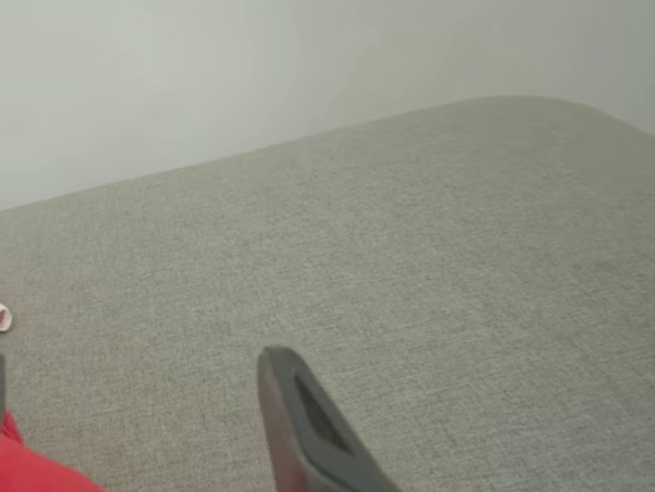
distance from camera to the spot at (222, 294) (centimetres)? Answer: 29.6 centimetres or so.
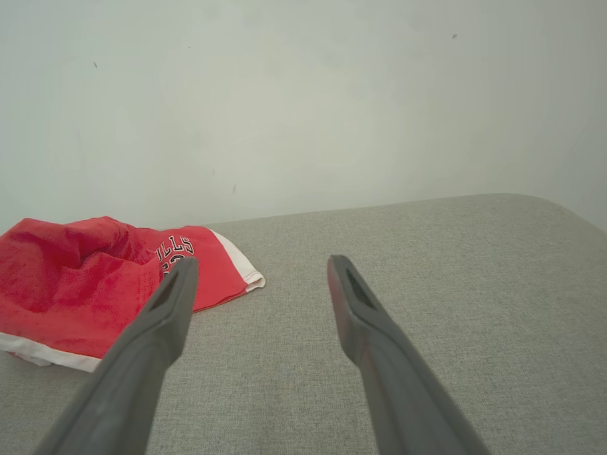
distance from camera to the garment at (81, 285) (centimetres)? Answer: 26.4 centimetres or so.
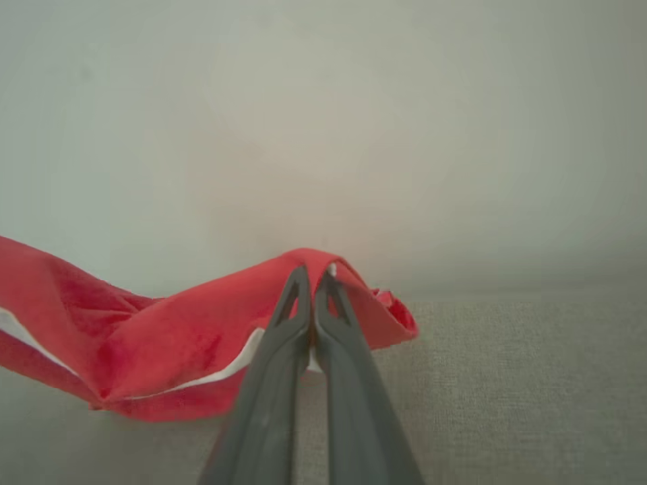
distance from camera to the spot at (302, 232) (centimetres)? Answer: 38.8 centimetres or so.
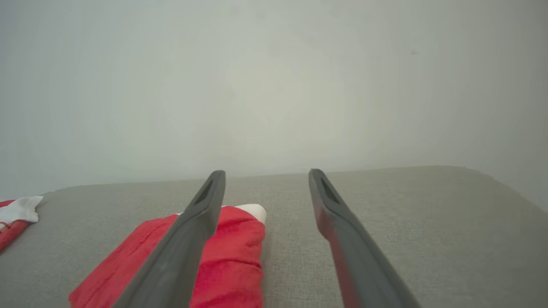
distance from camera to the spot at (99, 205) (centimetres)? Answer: 40.0 centimetres or so.
